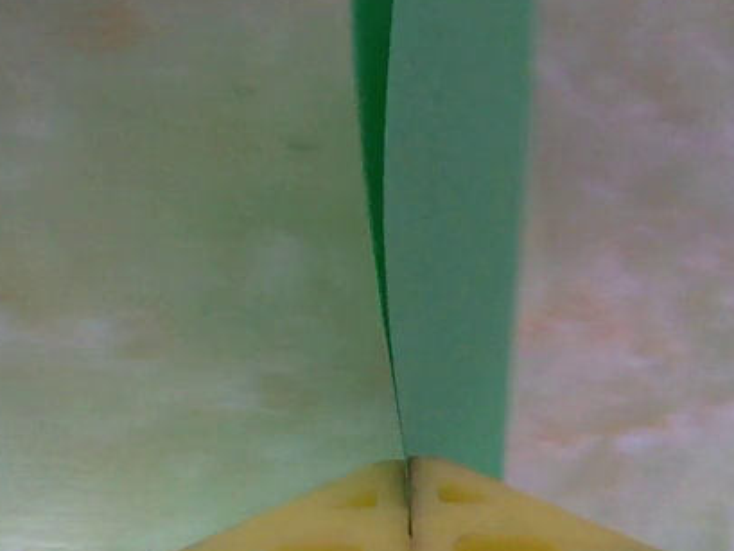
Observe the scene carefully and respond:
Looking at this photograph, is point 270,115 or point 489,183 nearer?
point 270,115

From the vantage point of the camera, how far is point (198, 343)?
139mm

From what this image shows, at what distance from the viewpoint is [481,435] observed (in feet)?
0.585

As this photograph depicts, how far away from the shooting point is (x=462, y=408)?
174 mm

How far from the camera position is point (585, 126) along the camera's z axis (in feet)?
0.605

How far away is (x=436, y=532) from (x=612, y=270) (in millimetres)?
140

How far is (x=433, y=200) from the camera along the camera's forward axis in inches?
6.45

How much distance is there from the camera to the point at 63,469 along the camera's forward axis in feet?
0.427

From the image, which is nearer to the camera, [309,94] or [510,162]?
[309,94]

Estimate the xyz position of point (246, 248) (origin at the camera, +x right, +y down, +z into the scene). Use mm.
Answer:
(-24, -6, 142)

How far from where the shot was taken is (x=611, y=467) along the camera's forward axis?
205mm

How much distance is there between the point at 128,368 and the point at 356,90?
7.3 centimetres

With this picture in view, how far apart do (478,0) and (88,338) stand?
11.5cm

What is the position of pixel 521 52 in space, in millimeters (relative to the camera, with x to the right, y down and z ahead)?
(39, -56, 171)

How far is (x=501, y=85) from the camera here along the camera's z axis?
0.170 metres

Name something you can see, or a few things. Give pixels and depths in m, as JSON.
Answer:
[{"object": "table", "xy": [31, 148], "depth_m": 0.120}]

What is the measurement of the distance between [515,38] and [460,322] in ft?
0.237

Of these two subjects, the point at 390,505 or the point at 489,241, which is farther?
the point at 489,241
